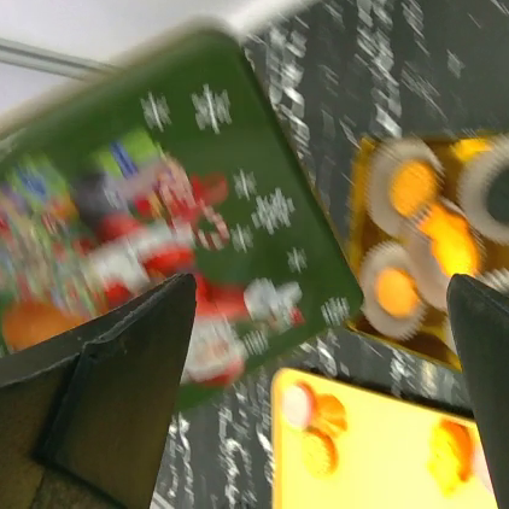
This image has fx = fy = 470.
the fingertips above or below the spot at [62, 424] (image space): Above
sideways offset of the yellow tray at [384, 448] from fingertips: Right by 5.7 centimetres
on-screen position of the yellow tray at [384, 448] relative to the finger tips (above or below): Below
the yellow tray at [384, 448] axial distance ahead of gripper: 4.2 centimetres
